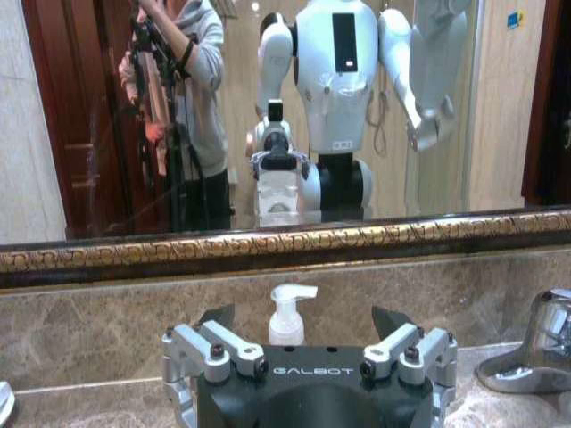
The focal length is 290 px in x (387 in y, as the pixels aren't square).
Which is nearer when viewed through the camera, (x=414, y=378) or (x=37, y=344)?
(x=414, y=378)

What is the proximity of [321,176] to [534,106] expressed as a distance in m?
1.35

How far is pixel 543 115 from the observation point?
135.3cm

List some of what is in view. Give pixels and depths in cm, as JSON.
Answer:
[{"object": "soap pump bottle", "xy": [287, 312], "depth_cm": 23.8}]

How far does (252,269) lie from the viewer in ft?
0.99

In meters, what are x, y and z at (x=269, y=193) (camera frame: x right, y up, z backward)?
(-0.030, 0.026, -0.466)

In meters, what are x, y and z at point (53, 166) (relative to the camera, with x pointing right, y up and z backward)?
(-0.738, 0.114, -0.918)

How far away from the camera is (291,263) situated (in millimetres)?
299

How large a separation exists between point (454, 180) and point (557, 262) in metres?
1.88

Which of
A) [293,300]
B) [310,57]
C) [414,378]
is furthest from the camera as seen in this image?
[310,57]

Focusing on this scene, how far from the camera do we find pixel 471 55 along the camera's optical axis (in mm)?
1789

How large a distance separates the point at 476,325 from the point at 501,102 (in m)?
1.67

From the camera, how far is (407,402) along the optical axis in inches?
3.79

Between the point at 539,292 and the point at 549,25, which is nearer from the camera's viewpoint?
the point at 539,292

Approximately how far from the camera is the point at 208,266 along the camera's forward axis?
0.30 metres

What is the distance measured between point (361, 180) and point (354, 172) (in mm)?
24

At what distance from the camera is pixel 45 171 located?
0.88 m

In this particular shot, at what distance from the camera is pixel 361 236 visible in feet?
0.95
